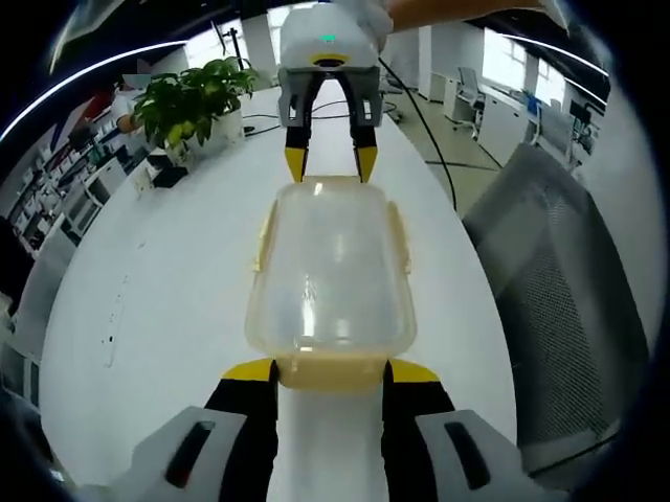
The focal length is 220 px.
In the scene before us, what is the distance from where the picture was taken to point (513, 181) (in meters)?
0.212

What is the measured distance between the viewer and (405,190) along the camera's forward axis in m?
0.352

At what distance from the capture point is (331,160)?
1.409 ft

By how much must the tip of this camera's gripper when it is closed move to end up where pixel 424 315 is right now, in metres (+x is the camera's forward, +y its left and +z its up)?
(0.099, -0.105, -0.012)

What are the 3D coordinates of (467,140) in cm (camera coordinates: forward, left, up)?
(222.8, -182.2, 158.2)

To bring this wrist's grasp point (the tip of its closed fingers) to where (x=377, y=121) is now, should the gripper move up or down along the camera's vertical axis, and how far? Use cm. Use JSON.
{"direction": "up", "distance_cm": 18.3}

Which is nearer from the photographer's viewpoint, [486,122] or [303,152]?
[303,152]

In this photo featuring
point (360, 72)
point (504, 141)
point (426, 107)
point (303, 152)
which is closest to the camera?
point (360, 72)

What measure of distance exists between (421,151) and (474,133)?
1.213 m

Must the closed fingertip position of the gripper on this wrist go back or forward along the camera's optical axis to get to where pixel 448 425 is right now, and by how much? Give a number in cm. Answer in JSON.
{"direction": "back", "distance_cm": 7.7}

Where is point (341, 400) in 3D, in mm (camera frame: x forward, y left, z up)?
(179, -10, -134)

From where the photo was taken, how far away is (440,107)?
3.181 meters

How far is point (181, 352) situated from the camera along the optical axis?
0.693ft

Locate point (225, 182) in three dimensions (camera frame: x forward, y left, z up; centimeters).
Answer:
(42.3, 23.0, 16.7)

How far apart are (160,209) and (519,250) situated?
70.1 cm

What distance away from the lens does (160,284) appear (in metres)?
0.276

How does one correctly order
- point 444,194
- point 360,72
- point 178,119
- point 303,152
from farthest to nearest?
1. point 178,119
2. point 444,194
3. point 303,152
4. point 360,72

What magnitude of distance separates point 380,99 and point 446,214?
21.6 cm

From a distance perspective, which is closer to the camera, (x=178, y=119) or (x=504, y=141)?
(x=178, y=119)

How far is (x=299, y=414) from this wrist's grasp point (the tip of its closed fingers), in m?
0.112

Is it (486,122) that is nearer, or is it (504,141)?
(504,141)

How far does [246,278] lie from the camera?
0.887ft

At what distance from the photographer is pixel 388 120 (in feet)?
1.887

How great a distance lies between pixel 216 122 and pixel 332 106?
462mm

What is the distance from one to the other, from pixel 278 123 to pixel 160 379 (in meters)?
0.744

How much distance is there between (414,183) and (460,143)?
105.01 inches

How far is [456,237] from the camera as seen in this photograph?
284 mm
